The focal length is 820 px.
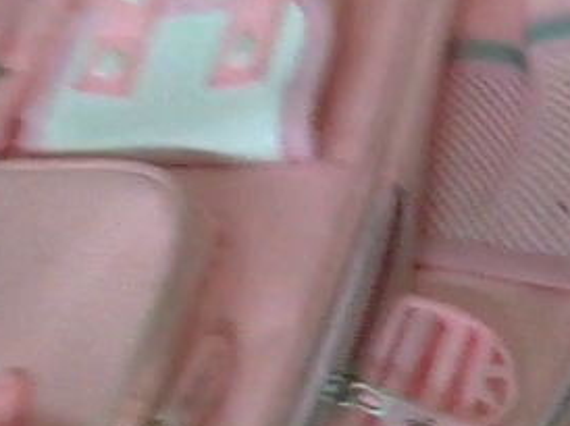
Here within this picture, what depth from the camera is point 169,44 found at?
293 mm

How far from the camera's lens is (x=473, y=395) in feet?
0.727

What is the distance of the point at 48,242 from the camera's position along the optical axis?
26.6 cm

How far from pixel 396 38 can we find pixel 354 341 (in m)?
0.098

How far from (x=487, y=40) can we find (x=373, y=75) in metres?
0.049

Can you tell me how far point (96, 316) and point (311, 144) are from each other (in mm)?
81

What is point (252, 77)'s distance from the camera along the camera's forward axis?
0.264m

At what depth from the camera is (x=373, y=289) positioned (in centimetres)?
23.3

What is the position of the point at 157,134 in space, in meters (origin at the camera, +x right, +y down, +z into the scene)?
(-0.043, -0.027, 0.274)

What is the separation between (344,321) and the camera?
0.730 ft

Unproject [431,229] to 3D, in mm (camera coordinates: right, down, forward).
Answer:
(44, 5, 254)

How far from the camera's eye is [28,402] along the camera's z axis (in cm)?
23.1

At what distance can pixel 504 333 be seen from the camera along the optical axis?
23.9 cm

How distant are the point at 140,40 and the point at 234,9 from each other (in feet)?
0.130

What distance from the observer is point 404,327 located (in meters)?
0.232

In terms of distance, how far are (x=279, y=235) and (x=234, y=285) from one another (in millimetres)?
19

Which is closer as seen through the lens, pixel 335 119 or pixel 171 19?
pixel 335 119

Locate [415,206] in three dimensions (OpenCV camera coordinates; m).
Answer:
(0.039, -0.002, 0.252)

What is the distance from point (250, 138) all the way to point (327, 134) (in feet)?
0.078

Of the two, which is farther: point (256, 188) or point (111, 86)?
point (111, 86)
